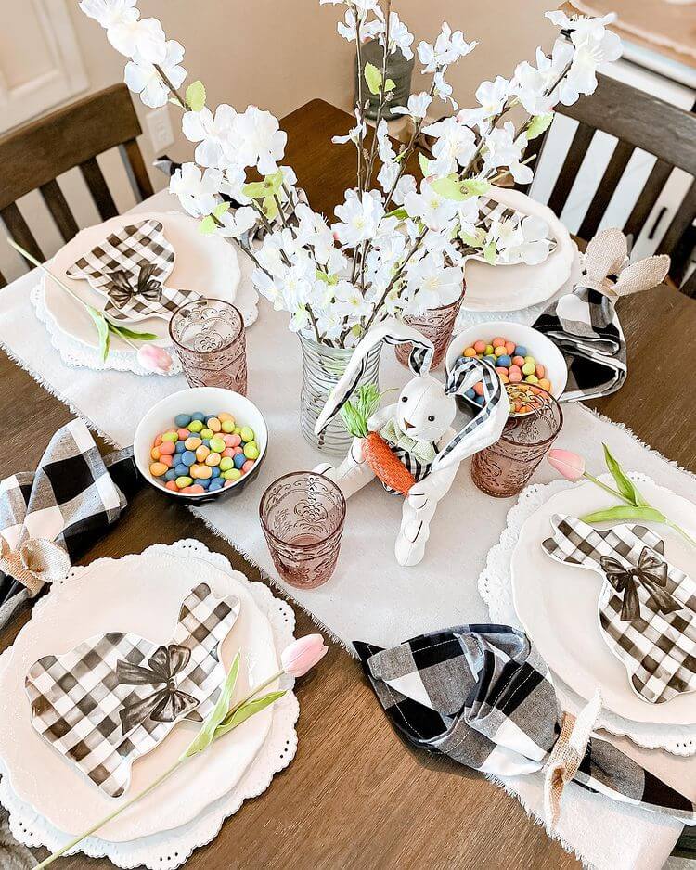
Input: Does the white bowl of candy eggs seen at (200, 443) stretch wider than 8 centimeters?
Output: yes
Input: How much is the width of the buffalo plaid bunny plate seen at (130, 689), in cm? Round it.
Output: 11 centimeters
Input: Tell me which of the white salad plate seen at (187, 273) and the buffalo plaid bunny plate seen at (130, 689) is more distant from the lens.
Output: the white salad plate
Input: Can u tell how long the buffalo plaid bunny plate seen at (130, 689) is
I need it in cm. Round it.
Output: 22 centimeters
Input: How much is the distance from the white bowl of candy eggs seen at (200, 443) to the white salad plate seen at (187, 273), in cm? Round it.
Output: 29 centimeters
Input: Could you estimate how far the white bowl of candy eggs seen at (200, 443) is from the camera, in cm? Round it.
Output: 113 centimeters
